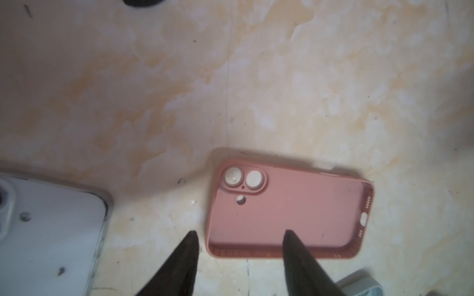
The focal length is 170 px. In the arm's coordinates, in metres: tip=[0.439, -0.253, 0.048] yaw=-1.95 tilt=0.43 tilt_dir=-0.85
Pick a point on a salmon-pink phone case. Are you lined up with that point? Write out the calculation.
Salmon-pink phone case: pixel (320, 205)
Going straight down, the gripper lands at: (228, 208)
Offset right in the image ≈ 0.086 m
Offset up in the image ≈ -0.005 m
Image right, in the arm's axes = (cos(yaw), sin(yaw)) = (cos(-1.95), sin(-1.95)) = (-0.370, -0.929)
Image up, in the arm's axes = (-sin(yaw), cos(yaw)) = (0.929, -0.370)
Move = offset right × image right + offset up × image up = 0.086 × (-0.370, -0.929) + (-0.005) × (0.929, -0.370) = (-0.036, -0.078) m
Goal = tip + move = (0.439, -0.253) + (-0.036, -0.078) = (0.403, -0.331) m
Length of the move = √((-0.036)² + (-0.078)²) = 0.086 m
Lined up (within 0.02 m)? 0.086 ≥ 0.02, so no
